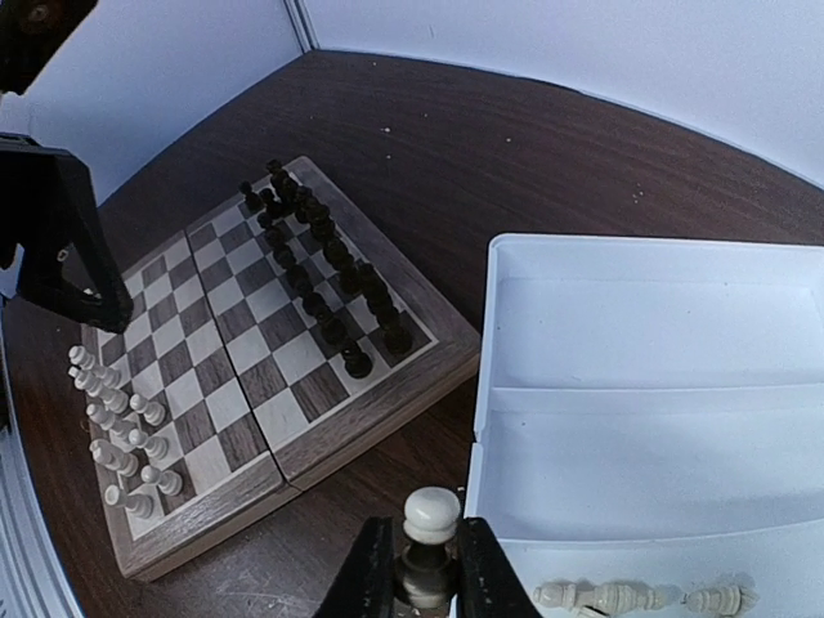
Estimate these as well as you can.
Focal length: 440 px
fingertips to the board at x=222, y=346 along approach axis	193mm
tool tip to the white tray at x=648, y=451 along axis	104mm
the board at x=222, y=346 horizontal side vs hand	left
